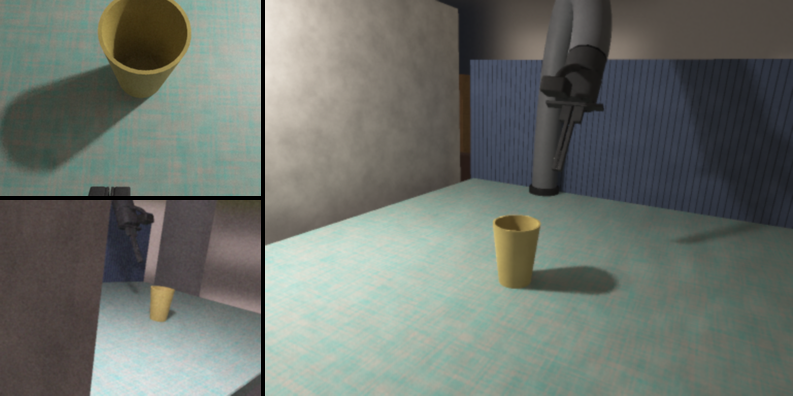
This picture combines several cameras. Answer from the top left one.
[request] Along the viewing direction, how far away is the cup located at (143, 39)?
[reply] 26.7 centimeters
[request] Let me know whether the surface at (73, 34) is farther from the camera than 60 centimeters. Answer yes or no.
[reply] no
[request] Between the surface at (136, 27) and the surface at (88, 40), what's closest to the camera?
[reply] the surface at (136, 27)
